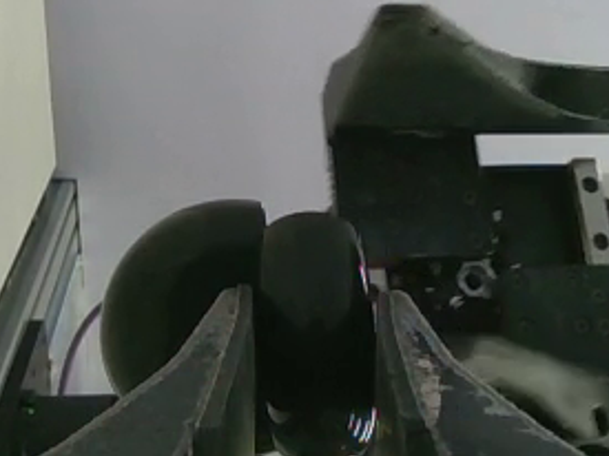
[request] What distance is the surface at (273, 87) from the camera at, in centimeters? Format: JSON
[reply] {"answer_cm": 78.8}
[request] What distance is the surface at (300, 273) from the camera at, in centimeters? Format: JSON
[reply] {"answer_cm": 14.3}
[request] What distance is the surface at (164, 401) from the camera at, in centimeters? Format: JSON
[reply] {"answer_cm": 9.5}
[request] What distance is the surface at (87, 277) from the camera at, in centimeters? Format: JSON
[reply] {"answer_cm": 86.4}
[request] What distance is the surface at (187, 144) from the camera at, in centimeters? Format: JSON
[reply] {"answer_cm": 80.7}
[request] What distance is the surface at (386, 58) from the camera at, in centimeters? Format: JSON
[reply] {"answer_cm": 21.8}
